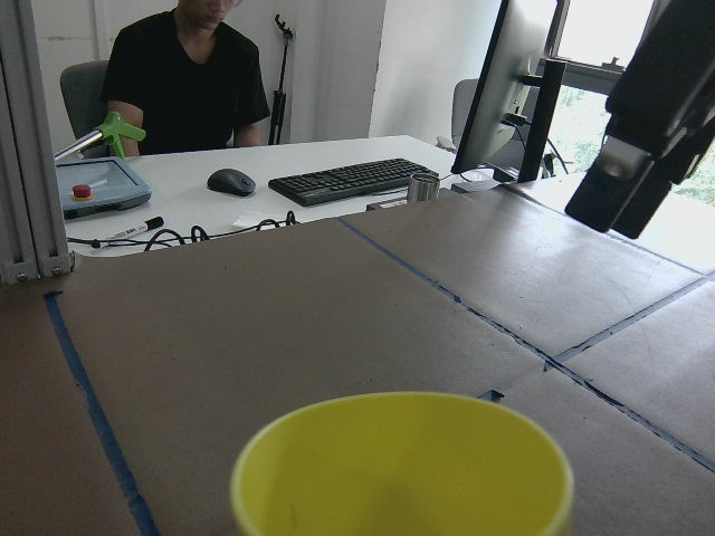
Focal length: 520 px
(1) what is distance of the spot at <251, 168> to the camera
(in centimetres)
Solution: 127.2 cm.
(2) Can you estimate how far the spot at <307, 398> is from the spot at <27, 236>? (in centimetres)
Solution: 33.5 cm.
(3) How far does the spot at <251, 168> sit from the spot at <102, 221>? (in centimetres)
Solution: 43.7 cm.
